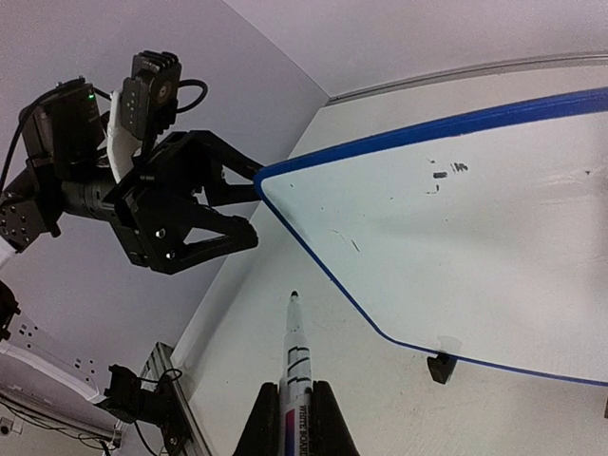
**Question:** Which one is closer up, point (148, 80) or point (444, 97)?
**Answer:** Point (148, 80).

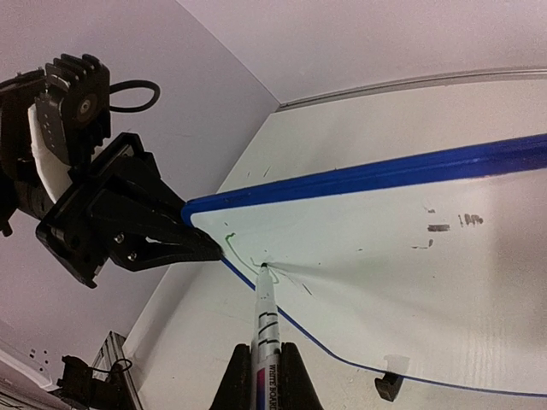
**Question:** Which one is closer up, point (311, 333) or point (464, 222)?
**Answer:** Point (464, 222).

